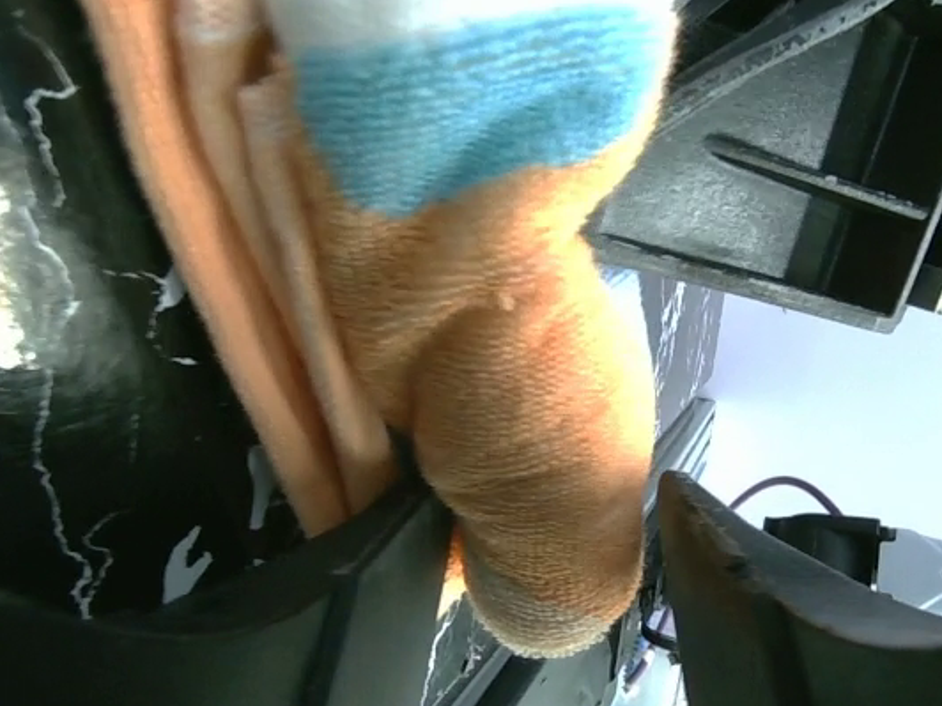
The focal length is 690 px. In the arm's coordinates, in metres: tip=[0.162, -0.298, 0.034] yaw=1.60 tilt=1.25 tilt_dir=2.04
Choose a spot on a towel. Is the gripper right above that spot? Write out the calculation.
Towel: at (436, 126)
Spot straight below the gripper: (419, 463)
Gap right in the picture ≈ -0.046 m, ignoring height (the point only appears right of the landing spot because of the viewpoint)
Gap up in the picture ≈ 0.077 m
Picture right, in the arm's axes = (cos(yaw), sin(yaw)) = (cos(1.60), sin(1.60)) = (-0.029, 1.000)
Picture up, in the arm's axes = (-sin(yaw), cos(yaw)) = (-1.000, -0.029)
Move = gap right × picture right + gap up × picture up = -0.046 × (-0.029, 1.000) + 0.077 × (-1.000, -0.029) = (-0.076, -0.048) m
Goal = tip + move = (0.162, -0.298) + (-0.076, -0.048) = (0.086, -0.346) m
Distance to move = √((-0.076)² + (-0.048)²) = 0.090 m
Lined up (within 0.02 m)? 0.090 ≥ 0.02, so no
